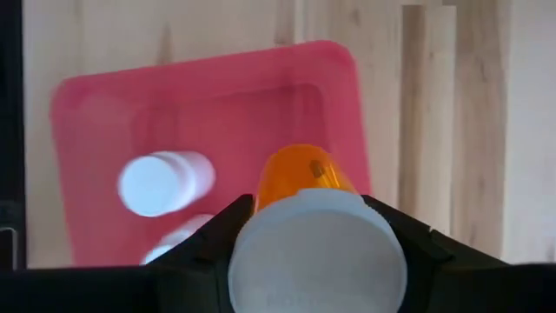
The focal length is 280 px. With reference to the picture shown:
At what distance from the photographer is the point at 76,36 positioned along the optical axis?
0.23 meters

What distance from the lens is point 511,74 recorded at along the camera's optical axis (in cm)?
22.7

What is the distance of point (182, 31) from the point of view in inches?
9.03

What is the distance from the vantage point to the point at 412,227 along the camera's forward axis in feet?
0.25

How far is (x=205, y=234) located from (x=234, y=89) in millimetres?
175

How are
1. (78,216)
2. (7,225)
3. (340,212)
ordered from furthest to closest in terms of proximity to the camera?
(7,225)
(78,216)
(340,212)

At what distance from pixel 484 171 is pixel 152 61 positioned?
289mm

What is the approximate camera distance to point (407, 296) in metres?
0.07

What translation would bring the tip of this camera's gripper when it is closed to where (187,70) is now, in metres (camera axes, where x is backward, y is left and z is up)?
(-0.068, 0.071, 0.073)

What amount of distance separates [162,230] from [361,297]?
205mm

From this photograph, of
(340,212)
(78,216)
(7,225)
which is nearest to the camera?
(340,212)

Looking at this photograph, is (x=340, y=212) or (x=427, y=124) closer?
(x=340, y=212)

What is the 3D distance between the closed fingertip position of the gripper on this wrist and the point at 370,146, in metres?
0.14

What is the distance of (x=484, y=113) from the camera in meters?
0.23

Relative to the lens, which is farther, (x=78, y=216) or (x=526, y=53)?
(x=526, y=53)

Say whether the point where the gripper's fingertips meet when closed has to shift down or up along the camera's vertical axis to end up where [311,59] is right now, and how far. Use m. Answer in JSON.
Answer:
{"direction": "up", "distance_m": 0.083}

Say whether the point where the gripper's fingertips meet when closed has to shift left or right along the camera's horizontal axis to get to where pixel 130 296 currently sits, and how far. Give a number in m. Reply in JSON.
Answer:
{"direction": "left", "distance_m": 0.030}

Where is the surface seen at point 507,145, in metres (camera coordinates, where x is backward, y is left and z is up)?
(-0.229, -0.185, 0.010)

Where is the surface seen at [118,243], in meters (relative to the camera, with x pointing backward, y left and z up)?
(-0.230, 0.136, -0.071)

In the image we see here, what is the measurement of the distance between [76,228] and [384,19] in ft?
0.90

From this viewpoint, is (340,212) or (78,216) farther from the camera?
(78,216)

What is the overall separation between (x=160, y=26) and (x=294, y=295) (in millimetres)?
238

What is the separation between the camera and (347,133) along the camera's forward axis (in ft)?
0.76

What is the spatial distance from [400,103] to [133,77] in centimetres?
19.8

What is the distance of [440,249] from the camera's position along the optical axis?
6.4 cm

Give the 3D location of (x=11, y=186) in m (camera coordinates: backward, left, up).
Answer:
(-0.233, 0.228, -0.025)

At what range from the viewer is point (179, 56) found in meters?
0.23
